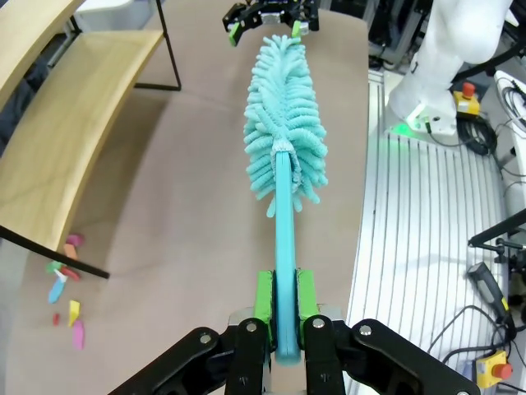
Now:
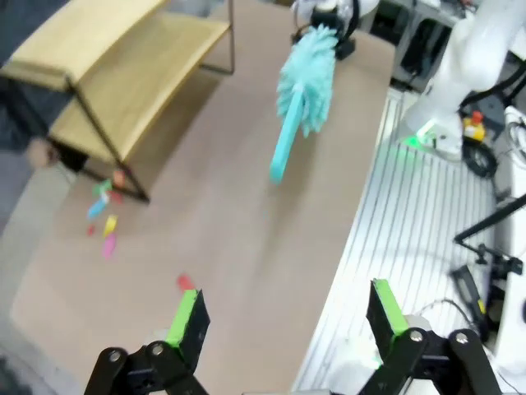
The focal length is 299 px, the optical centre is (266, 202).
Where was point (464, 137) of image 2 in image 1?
[458, 113]
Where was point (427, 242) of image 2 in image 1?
[438, 245]
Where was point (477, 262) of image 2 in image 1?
[496, 259]
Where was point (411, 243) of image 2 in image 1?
[421, 251]
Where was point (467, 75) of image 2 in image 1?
[461, 49]
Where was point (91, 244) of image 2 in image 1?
[60, 332]
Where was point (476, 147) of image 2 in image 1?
[471, 122]
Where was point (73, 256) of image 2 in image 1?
[45, 347]
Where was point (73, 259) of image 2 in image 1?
[46, 351]
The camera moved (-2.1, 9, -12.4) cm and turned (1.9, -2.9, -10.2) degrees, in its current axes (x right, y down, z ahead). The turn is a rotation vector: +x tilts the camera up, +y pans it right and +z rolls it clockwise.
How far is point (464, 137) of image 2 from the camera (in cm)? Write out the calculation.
Match in image 1: (458, 113)
Lens distortion: too large to triangulate
Depth by eye ≈ 84.9 cm
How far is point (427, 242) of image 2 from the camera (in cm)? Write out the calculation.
Match in image 1: (438, 245)
Lens distortion: too large to triangulate
Depth by eye ≈ 73.7 cm
